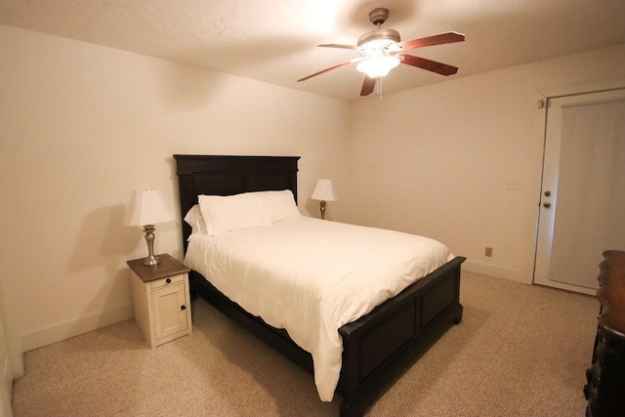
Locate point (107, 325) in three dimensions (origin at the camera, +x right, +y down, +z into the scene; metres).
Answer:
(-1.77, 1.02, 2.50)

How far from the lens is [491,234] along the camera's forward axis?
11.1 feet

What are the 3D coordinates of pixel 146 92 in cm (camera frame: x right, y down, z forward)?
(-149, -105, 261)

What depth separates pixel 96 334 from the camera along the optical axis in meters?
2.38

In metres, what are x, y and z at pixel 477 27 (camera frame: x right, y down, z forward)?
(1.25, -1.37, 2.19)

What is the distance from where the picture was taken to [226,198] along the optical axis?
289 cm

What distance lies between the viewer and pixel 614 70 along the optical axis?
102 inches

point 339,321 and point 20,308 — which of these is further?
point 20,308

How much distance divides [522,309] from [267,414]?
2.44 metres

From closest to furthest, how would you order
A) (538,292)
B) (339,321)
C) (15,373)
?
(339,321) < (15,373) < (538,292)

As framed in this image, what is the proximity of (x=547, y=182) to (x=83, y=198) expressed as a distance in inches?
171

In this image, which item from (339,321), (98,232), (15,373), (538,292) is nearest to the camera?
(339,321)

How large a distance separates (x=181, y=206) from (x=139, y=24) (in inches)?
59.7

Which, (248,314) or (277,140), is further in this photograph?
(277,140)

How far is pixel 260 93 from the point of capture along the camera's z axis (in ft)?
11.3

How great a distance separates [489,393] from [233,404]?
1493 millimetres

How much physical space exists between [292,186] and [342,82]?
55.6 inches

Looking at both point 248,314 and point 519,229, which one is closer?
point 248,314

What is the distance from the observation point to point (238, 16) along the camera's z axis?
6.45 ft

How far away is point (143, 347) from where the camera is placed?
219cm

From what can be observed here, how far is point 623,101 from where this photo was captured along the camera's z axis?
2584mm

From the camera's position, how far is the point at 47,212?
2.21 metres

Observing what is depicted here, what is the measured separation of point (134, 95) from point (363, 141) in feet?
10.1
